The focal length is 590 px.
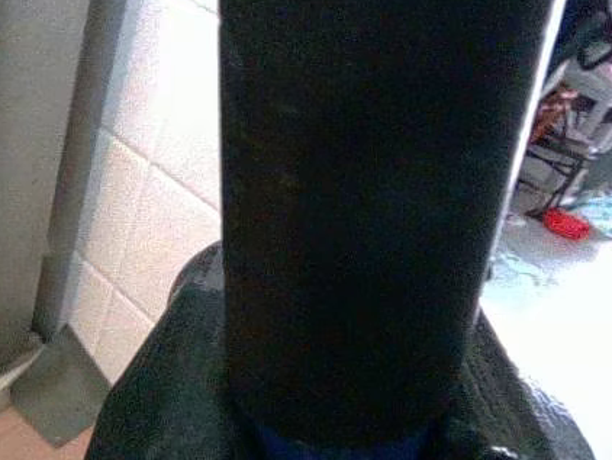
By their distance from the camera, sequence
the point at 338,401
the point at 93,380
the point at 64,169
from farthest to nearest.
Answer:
the point at 93,380 → the point at 64,169 → the point at 338,401

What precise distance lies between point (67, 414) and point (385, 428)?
3.377ft

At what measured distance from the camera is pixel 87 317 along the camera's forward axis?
3.225 ft

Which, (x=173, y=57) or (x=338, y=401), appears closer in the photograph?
(x=338, y=401)

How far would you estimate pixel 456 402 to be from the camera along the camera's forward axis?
6.4 centimetres

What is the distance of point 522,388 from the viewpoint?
66 millimetres

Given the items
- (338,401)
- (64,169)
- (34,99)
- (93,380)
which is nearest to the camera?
(338,401)

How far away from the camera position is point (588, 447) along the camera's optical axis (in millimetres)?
64

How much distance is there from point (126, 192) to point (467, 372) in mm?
854

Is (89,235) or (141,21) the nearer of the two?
(141,21)

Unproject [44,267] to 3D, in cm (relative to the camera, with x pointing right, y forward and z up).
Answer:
(-41.8, 90.4, -6.0)

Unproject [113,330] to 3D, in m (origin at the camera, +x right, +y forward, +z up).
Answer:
(-0.319, 0.951, -0.166)

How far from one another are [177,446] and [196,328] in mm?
15

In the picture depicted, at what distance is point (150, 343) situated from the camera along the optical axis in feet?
0.222

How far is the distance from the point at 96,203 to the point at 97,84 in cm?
19.6

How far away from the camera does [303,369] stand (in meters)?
0.056

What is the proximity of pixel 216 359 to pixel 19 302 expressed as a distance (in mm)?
915

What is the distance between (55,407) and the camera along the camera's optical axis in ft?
3.145

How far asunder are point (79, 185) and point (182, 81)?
0.252 metres

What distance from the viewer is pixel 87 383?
984 mm

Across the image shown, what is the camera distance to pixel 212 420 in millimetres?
59

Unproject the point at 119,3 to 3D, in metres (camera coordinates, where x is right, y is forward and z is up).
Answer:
(-0.255, 0.775, 0.309)

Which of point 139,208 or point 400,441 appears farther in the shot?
point 139,208
